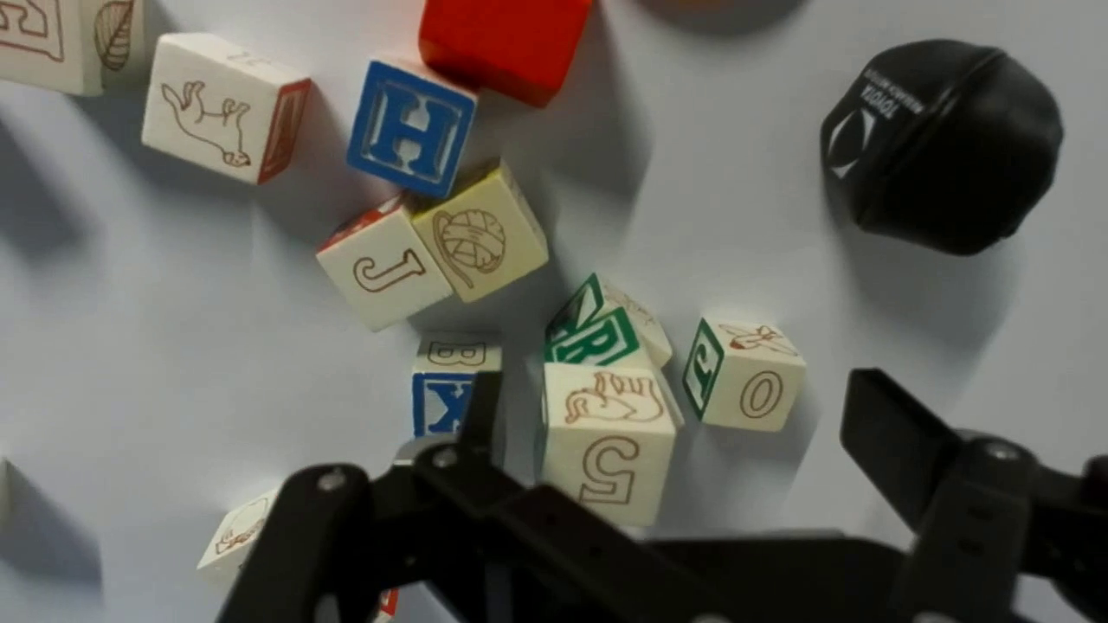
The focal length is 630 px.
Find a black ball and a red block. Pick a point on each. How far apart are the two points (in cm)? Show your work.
Black ball: pixel (943, 146), depth ≈ 16.5 cm
Red block: pixel (506, 42), depth ≈ 16.1 cm
Offset across the image ≈ 11.6 cm
Depth offset = 16.5 − 16.1 = 0.4 cm
Distance = √(offset across the image² + depth offset²) = √(11.6² + 0.4²) = 11.6 cm
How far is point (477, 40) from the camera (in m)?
0.161
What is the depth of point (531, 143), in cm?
20.3
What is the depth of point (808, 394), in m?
0.251
